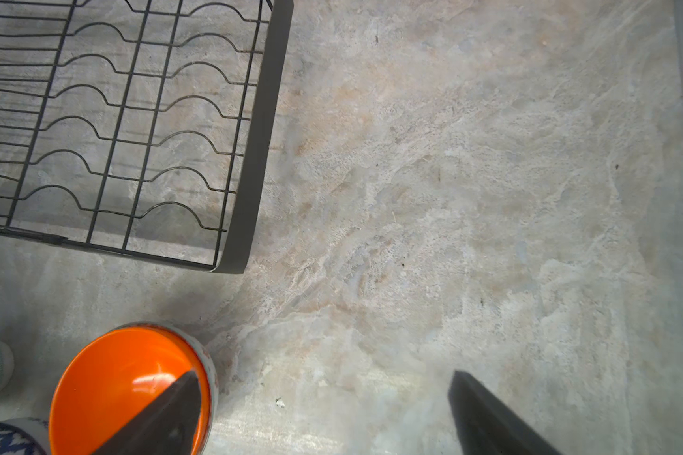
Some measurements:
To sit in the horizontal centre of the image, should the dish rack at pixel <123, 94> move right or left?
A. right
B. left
A. right
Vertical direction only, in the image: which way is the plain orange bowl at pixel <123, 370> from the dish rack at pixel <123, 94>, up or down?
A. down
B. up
A. down
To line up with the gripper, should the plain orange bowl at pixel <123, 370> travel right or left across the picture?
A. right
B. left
A. right
